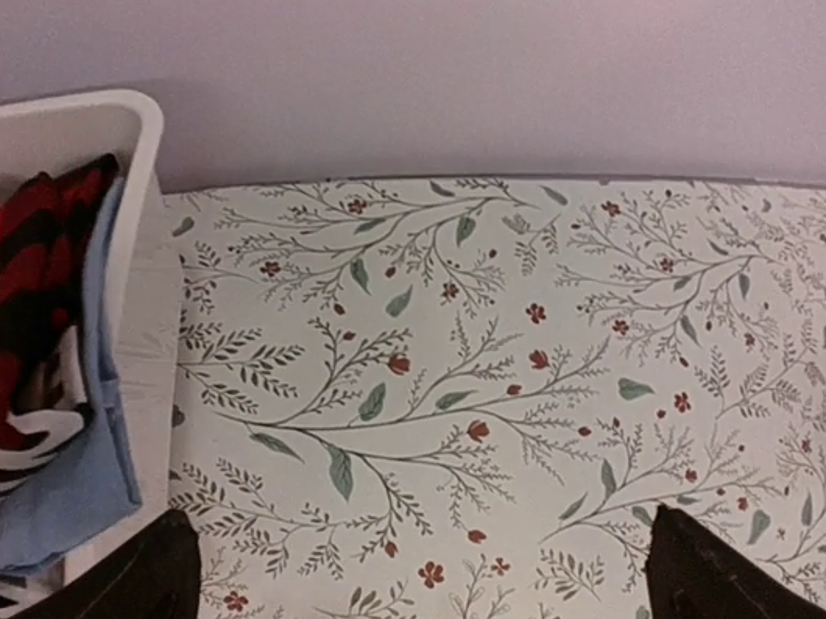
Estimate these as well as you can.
(1) What direction, left or right, puts the gripper in line with the pale blue cloth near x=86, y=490?
A. left B. right
Solution: A
(2) From this vantage point, how far off is the pale blue cloth?
A. 14.3 cm B. 8.5 cm
Solution: A
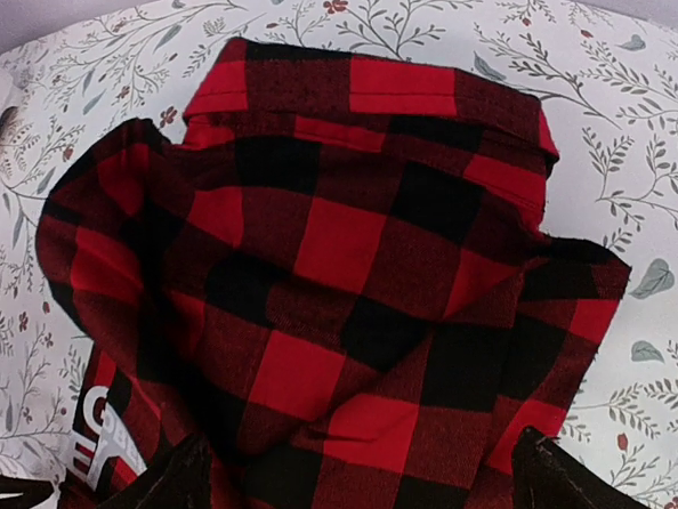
(3) What direction, left or right, puts the gripper in line with the red-and-black checked shirt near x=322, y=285?
A. right B. left
Solution: B
(4) From this vantage point, how far off is the red-and-black checked shirt?
A. 18.6 cm B. 10.5 cm
Solution: A
